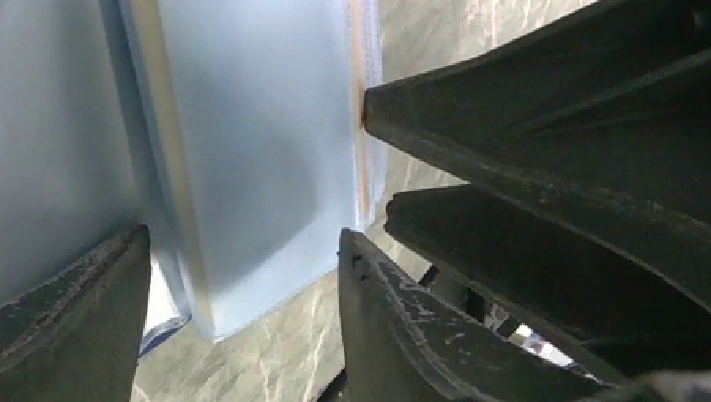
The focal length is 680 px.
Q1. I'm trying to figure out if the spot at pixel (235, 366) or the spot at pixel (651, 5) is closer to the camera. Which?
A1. The spot at pixel (651, 5).

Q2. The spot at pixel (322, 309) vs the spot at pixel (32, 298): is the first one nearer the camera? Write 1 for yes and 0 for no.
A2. 0

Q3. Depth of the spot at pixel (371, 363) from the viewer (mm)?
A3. 100 millimetres.

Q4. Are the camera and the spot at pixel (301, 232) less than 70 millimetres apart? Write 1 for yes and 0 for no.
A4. 0

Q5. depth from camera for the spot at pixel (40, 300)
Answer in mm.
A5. 94 millimetres.

